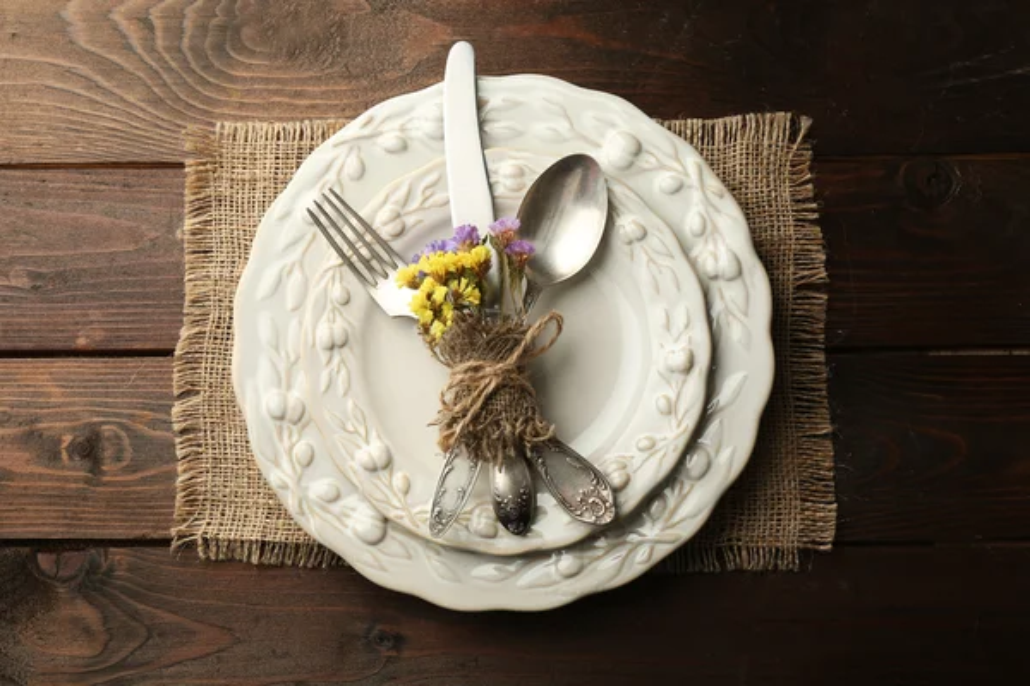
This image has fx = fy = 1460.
1. how long the silver knife at x=464, y=213 in real life
In mm, please.
243
2. What's the depth to the silver knife at x=464, y=213, in mm?
715
3. I'd like to know the width of the large white plate at x=533, y=132. In mm, please.
266
4. What's the actual width across the burlap placemat at x=739, y=520, in mm?
334
